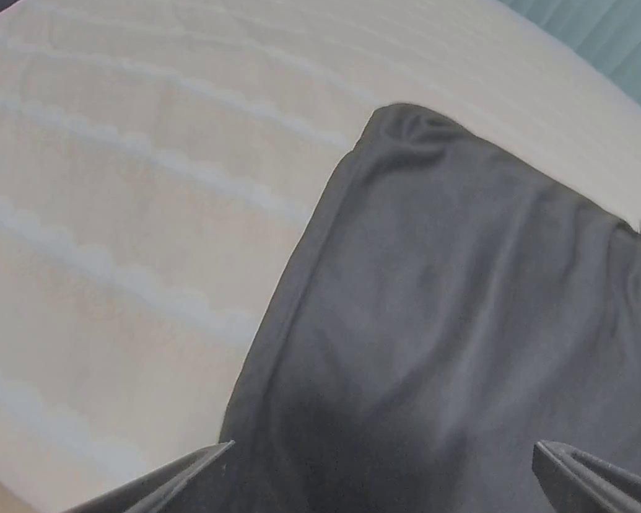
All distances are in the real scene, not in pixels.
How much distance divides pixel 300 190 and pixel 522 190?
0.609 feet

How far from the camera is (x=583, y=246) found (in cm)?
22.8

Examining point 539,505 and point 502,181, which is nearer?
point 539,505

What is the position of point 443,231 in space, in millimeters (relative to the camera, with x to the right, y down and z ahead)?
(81, -18, 204)

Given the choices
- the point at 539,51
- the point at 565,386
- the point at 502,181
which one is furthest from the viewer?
the point at 539,51

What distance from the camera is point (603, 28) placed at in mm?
907

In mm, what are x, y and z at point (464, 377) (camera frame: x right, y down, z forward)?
(76, 65, 154)

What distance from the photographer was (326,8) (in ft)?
1.240

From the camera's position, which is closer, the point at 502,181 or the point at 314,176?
the point at 314,176

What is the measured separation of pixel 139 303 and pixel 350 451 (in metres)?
0.123

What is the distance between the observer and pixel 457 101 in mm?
315

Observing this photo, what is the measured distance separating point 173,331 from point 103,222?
77 mm

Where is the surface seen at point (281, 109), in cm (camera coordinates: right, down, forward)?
(-3.2, -11.3, 24.4)

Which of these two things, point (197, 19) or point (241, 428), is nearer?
point (241, 428)

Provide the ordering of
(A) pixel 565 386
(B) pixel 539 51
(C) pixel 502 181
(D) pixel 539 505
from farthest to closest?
(B) pixel 539 51
(C) pixel 502 181
(A) pixel 565 386
(D) pixel 539 505

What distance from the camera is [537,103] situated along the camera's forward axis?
0.391 metres

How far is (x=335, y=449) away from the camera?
129 millimetres

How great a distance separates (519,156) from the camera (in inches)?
11.48

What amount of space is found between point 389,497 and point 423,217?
167 millimetres

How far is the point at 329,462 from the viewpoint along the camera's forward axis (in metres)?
0.126

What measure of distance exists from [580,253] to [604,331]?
0.073 meters

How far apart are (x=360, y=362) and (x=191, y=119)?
0.646 feet

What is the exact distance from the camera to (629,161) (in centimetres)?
42.3
